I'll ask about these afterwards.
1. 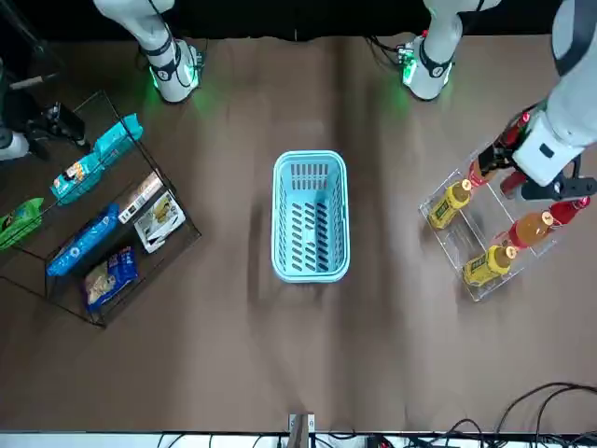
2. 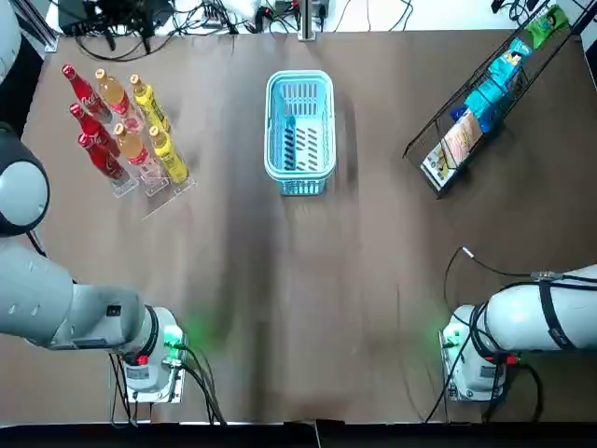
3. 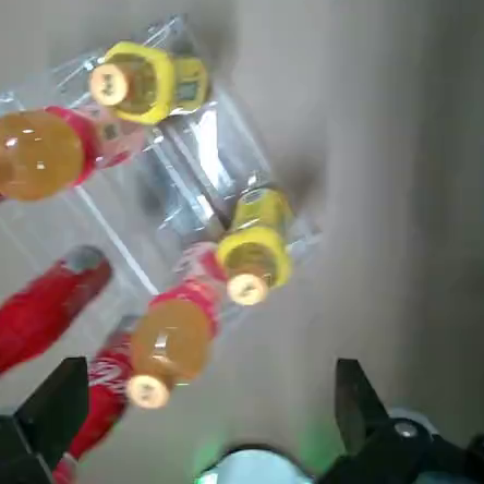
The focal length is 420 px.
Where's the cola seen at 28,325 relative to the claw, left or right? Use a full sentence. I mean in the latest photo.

Measured against the claw, the cola seen at 28,325 lies left.

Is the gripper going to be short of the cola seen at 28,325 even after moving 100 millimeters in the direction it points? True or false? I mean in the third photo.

True

